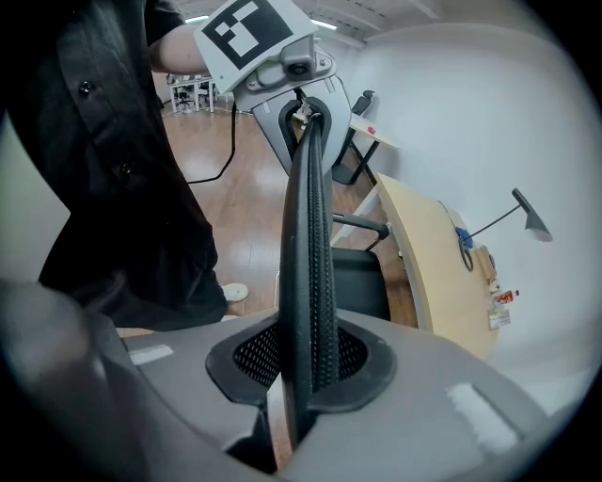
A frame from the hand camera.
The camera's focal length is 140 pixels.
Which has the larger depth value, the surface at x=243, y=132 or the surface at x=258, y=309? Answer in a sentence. Of the two, the surface at x=243, y=132 and the surface at x=258, y=309, the farther is the surface at x=243, y=132.
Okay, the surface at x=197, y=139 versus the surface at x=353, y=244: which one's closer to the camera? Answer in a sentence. Of the surface at x=197, y=139 and the surface at x=353, y=244, the one in front from the camera's view is the surface at x=353, y=244.
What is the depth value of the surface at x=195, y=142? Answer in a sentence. Relative to the camera, the surface at x=195, y=142 sits at a depth of 5.0 ft.
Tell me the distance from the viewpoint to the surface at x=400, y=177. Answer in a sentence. The surface at x=400, y=177 has a depth from the camera of 5.1 ft.
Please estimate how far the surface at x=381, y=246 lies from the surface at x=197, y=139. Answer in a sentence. A straight line from the surface at x=381, y=246 to the surface at x=197, y=139 would be 9.7 ft long.
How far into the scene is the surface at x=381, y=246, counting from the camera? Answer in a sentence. The estimated depth of the surface at x=381, y=246 from the camera is 4.8 ft.
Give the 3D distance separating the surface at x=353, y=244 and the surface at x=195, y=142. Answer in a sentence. The real-world distance between the surface at x=353, y=244 and the surface at x=195, y=142 is approximately 8.4 ft.
